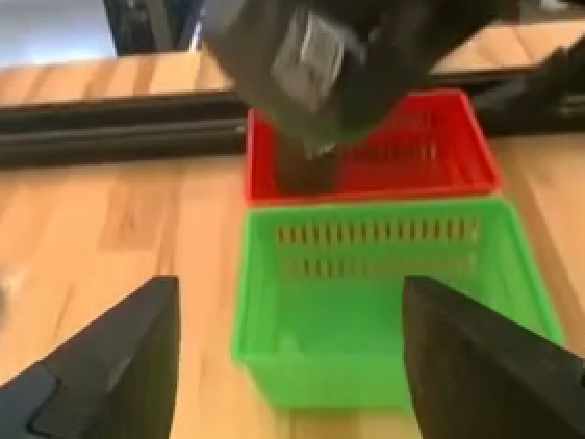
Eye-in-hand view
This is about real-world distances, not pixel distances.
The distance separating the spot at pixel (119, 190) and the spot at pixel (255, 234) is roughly 17.8 centimetres.
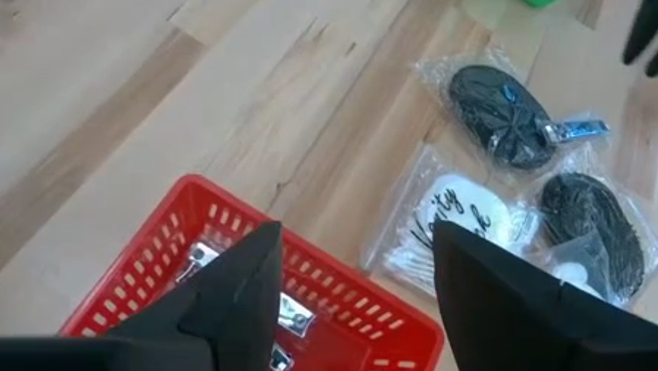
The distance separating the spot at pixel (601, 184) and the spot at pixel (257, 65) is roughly 27.9 centimetres.
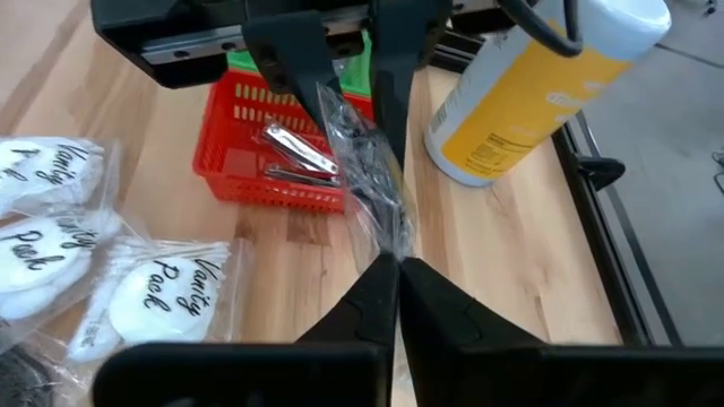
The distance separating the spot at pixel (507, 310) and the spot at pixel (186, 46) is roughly 34.2 centimetres.
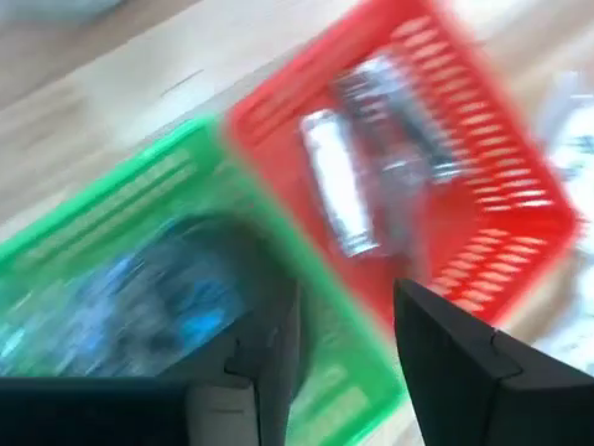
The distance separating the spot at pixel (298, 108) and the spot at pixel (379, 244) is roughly 8.6 centimetres.
